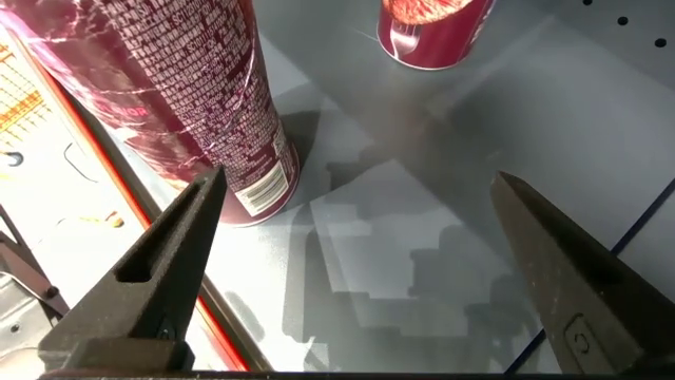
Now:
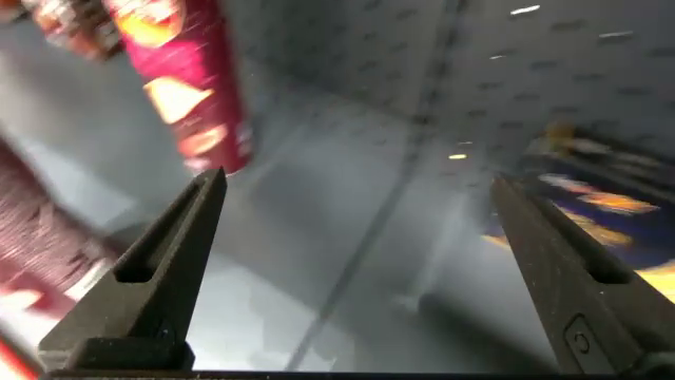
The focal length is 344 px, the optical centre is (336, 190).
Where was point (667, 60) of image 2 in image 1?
out of view
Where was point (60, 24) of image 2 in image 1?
out of view
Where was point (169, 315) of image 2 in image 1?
on the gripper
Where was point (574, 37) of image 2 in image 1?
out of view
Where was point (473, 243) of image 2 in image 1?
out of view
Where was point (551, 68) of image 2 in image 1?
out of view
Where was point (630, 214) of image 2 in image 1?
out of view
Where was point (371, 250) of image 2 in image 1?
[637, 228]
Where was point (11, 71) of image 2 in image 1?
out of view
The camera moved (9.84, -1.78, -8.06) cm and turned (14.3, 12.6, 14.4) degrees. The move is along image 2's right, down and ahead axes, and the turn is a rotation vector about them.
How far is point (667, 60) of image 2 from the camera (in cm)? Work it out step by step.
Match in image 1: out of view, so can't triangulate
Depth ≈ 18.2 cm
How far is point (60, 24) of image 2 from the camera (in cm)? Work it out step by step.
Match in image 1: out of view, so can't triangulate
Depth ≈ 41.3 cm
